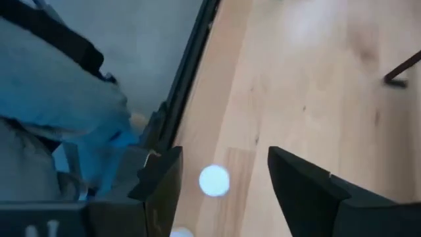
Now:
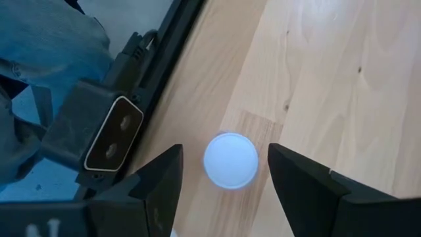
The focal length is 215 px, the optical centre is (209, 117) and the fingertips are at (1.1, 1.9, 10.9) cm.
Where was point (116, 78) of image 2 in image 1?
[145, 141]
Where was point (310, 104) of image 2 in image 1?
[272, 136]
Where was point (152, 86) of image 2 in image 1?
[166, 139]
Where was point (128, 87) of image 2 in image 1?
[153, 144]
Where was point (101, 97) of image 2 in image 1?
[140, 154]
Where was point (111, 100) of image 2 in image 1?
[146, 155]
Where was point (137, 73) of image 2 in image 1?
[157, 133]
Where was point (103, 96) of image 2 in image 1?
[141, 154]
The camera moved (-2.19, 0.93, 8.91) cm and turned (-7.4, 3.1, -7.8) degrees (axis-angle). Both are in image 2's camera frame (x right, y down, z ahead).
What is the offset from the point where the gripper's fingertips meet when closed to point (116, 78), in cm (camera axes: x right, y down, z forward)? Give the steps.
Same point in image 1: (145, 141)
Lens distortion: small
With the camera's turn undone = (145, 141) rotated by (7.4, -3.1, 7.8) degrees = (132, 104)
Parallax in y = 104 − 78 = 26 px
Pixels from centre = 104 − 117 = -13 px
Depth = (focal length × move down − pixels from centre × move ahead) ÷ parallax = (215 × 0.93 − (-13) × 8.91) ÷ 26 = (199.95 − (-115.83)) ÷ 26 = 315.78 ÷ 26 = 12.1 cm
Right of the camera = (x − centre x) × depth ÷ focal length = (116 − 209) × 12.1 ÷ 215 = -5.2 cm
Down from the camera = (y − centre y) × depth ÷ focal length = (78 − 117) × 12.1 ÷ 215 = -2.2 cm
From the fingertips = (right, down, depth) − fingertips = (-5.2, -2.2, 12.1) − (1.1, 1.9, 10.9) = (-6.3, -4.1, 1.2) cm
Between the fingers? no
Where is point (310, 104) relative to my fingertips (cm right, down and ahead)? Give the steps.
Same point in image 1: (272, 136)
Lens distortion: small
With the camera's turn undone = (272, 136) rotated by (7.4, -3.1, 7.8) degrees = (258, 116)
Parallax in x = 258 − 310 = -52 px
Pixels from centre = 258 − 209 = 49 px
Depth = (focal length × move right − pixels from centre × move ahead) ÷ parallax = (215 × (-2.19) − 49 × 8.91) ÷ (-52) = (-470.85 − 436.59) ÷ (-52) = -907.44 ÷ (-52) = 17.5 cm
Right of the camera = (x − centre x) × depth ÷ focal length = (310 − 209) × 17.5 ÷ 215 = 8.2 cm
Down from the camera = (y − centre y) × depth ÷ focal length = (104 − 117) × 17.5 ÷ 215 = -1.1 cm
From the fingertips = (right, down, depth) − fingertips = (8.2, -1.1, 17.5) − (1.1, 1.9, 10.9) = (7.1, -3.0, 6.6) cm
Between the fingers? no
